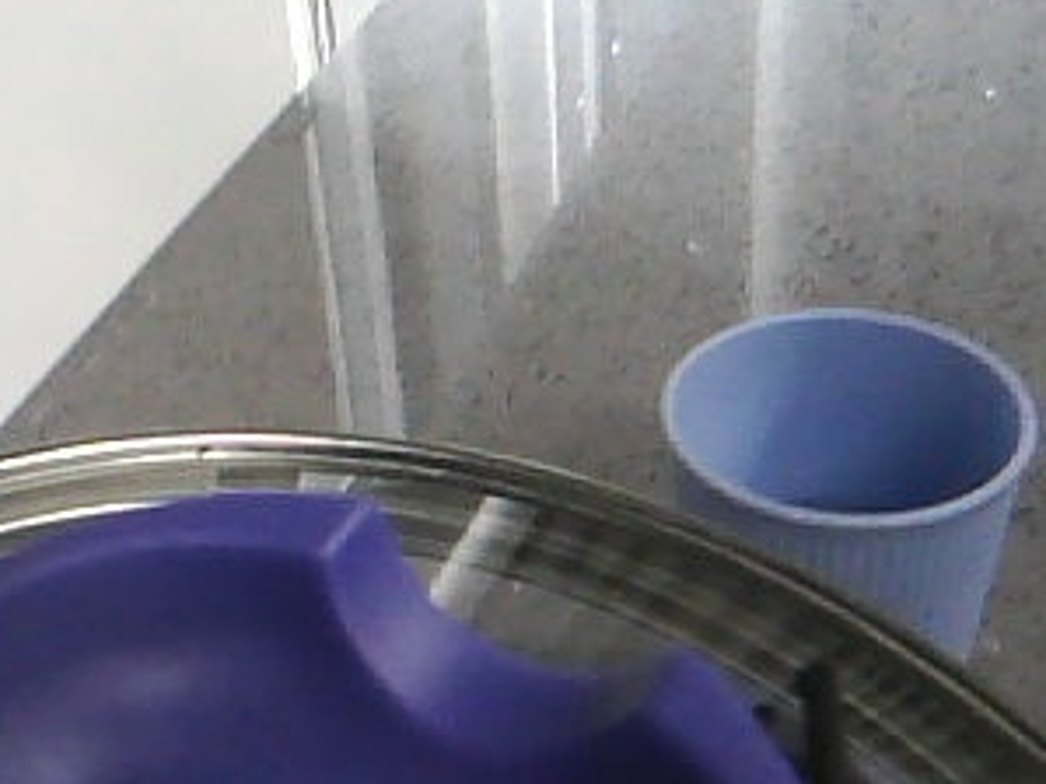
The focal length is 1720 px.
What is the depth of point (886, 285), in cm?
63.9
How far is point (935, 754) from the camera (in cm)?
17.3
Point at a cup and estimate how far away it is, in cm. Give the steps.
Pixel: (862, 442)
Endpoints: (691, 351), (1005, 521)
Apparent size = sqrt((1005 - 691)**2 + (521 - 351)**2) = 357 px
Real size ~ 8.3 cm
Distance from the camera = focal length * real size / apparent size = 1720 * 8.3 / 357 = 40.0 cm
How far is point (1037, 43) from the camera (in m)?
0.784
